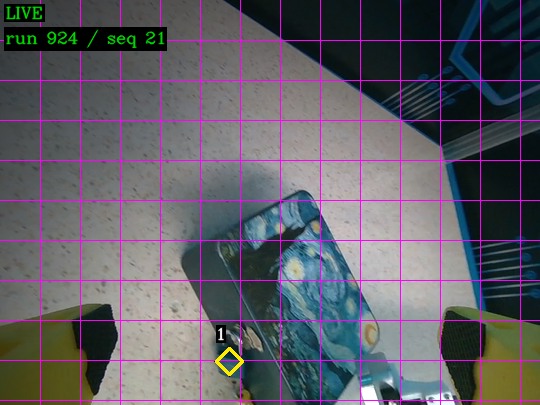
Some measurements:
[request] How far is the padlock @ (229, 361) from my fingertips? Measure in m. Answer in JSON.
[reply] {"value_m": 0.221}
